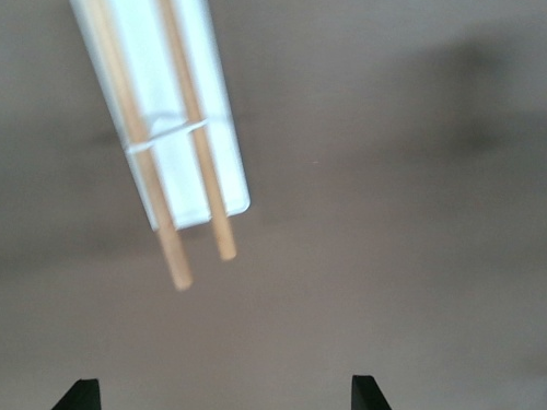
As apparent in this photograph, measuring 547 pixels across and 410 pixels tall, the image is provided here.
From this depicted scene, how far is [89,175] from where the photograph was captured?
0.417 m

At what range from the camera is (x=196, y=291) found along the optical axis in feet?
1.593

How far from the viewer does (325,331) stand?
0.541 m

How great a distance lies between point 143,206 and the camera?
43.8 centimetres

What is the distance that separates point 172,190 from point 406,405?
471 millimetres

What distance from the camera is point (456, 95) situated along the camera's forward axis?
18.18 inches

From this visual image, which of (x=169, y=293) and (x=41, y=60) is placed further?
(x=169, y=293)

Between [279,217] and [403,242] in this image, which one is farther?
[403,242]

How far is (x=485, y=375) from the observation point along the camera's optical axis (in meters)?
0.625

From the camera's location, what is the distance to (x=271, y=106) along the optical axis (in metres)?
0.429

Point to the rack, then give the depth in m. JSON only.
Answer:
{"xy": [162, 100], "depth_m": 0.403}

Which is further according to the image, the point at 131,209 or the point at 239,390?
the point at 239,390

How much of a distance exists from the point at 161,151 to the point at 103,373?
29.2 cm

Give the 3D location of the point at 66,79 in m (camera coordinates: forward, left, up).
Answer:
(0.384, 0.190, 0.115)

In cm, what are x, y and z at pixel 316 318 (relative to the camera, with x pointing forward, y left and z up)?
(53.2, -5.4, -14.4)

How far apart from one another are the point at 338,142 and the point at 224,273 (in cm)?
19.4

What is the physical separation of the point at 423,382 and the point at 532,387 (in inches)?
7.50

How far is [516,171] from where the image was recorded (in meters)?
0.509
